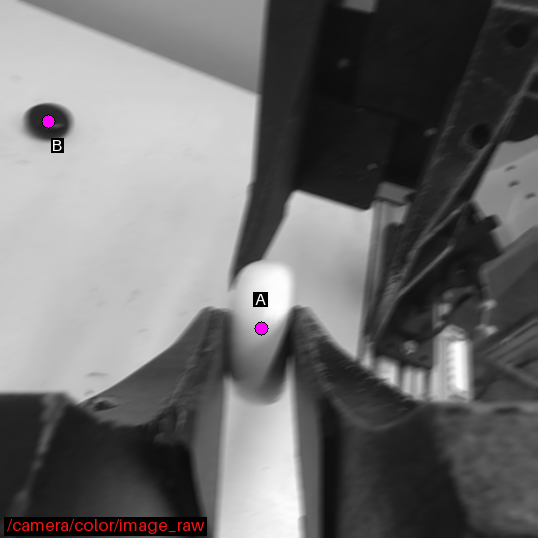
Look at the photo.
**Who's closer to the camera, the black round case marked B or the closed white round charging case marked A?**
closed white round charging case

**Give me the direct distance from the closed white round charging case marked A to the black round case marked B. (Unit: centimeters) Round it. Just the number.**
49

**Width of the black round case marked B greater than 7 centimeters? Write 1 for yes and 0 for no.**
0

